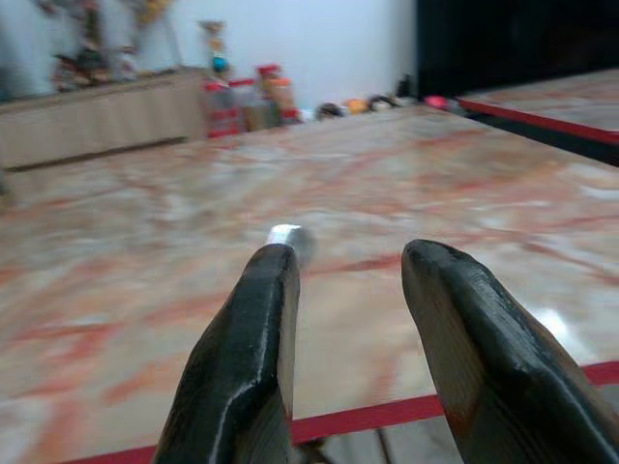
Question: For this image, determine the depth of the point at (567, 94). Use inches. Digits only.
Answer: 34.7

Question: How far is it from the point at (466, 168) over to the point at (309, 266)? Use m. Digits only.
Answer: 0.306

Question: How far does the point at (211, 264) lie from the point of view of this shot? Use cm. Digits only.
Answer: 39.4

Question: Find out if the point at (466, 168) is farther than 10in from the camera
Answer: yes

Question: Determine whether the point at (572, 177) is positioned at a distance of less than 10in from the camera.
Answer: no

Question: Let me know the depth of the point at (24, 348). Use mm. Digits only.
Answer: 312

